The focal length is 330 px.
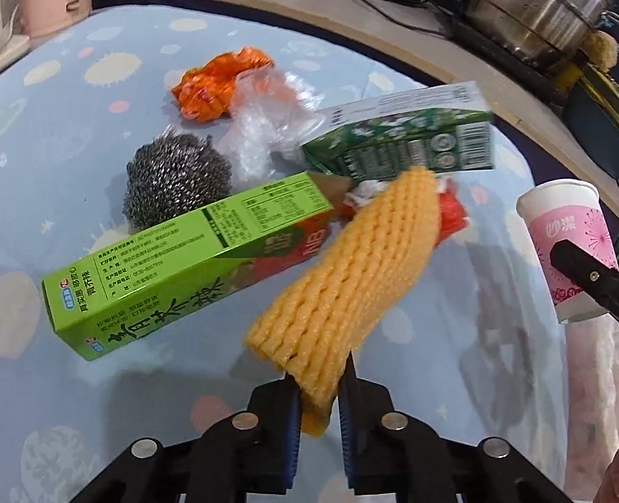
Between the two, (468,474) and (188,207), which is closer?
(468,474)

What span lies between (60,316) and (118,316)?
0.027m

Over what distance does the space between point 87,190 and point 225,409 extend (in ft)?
0.529

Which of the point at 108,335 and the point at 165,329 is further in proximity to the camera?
the point at 165,329

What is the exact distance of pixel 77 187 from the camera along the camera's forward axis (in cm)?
17.9

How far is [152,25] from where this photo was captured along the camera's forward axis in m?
0.320

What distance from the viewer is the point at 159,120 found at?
0.750 feet

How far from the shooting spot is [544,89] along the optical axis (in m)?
0.478

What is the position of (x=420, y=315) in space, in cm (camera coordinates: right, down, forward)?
(7.0, 4.0, 19.9)

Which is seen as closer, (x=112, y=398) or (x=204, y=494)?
(x=204, y=494)

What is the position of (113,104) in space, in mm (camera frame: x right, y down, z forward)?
(-167, -127, 228)

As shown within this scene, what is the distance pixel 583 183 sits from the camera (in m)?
0.159

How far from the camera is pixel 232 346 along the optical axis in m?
0.159

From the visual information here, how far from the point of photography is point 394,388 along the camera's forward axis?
169mm

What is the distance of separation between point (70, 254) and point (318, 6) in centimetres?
47.1

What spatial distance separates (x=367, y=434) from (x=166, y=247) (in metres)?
0.109

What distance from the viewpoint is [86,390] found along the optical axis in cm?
12.5
